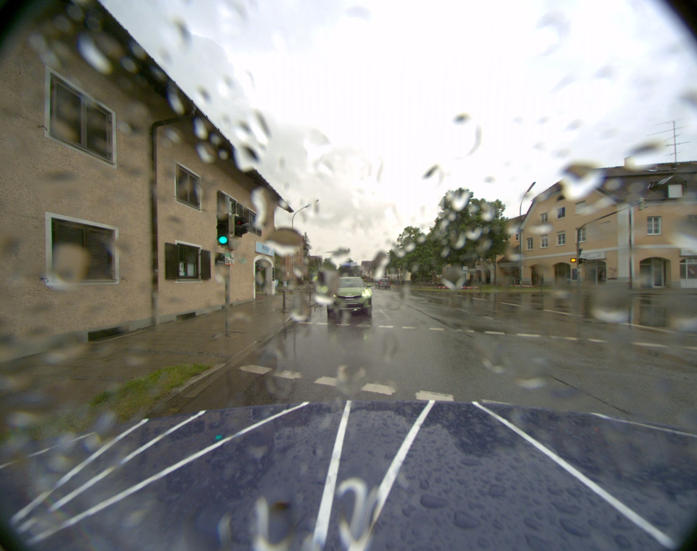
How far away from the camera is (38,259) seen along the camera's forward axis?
15.2 feet

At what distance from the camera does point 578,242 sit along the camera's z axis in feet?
87.5

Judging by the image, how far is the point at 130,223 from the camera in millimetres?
6517

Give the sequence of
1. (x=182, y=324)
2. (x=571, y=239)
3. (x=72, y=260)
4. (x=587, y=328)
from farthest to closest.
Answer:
(x=571, y=239) > (x=587, y=328) > (x=182, y=324) > (x=72, y=260)

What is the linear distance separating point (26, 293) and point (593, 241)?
37.4m

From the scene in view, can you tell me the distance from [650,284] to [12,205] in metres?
39.2

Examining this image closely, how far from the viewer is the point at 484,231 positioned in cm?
3083

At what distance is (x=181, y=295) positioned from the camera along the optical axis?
840cm

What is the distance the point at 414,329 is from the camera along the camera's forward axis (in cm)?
750

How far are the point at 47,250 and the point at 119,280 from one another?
153 centimetres

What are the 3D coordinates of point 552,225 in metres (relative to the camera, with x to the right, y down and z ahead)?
(24.64, -6.39, 29.72)

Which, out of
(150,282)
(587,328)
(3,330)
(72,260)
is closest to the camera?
(3,330)

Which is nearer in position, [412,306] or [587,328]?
[412,306]

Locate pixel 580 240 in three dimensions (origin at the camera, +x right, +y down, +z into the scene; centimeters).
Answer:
(2532, -418, 2685)

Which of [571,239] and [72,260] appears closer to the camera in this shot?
[72,260]

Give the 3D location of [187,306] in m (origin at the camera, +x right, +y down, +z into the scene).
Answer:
(-5.74, 1.01, 8.65)

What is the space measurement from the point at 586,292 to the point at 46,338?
3229cm

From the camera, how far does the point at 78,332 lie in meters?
5.28

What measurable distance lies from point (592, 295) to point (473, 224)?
14469mm

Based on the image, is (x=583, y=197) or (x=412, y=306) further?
(x=583, y=197)

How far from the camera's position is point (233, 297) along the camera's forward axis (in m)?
11.8

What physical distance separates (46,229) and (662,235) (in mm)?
38034

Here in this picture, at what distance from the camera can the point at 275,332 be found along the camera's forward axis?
744cm
